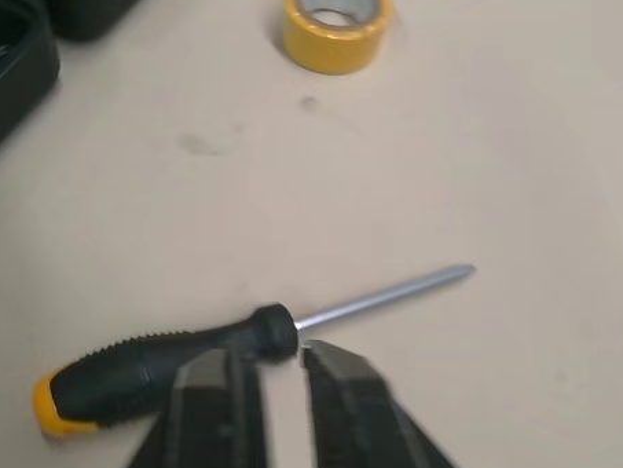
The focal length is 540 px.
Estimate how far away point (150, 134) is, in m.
0.216
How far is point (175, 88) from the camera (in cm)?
22.5
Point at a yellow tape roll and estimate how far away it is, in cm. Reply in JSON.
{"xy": [329, 47], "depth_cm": 21.7}
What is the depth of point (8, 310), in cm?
18.8
